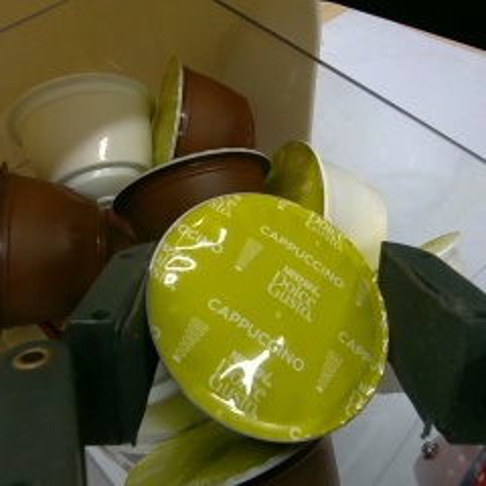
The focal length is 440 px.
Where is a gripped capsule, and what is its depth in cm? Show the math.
Pixel: (268, 316)
Edge pixels: (174, 379), (361, 254)
Span in the image = sqrt((361 - 174)^2 + (379 - 254)^2) = 225 px
True span ≈ 4.5 cm
Depth = focal length * true span / span in the image = 440 * 4.5 / 225 = 8.8 cm
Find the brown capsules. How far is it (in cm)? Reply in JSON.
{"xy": [43, 248], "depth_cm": 11.2}
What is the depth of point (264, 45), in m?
0.142
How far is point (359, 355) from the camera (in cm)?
8.5
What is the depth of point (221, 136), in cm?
14.3
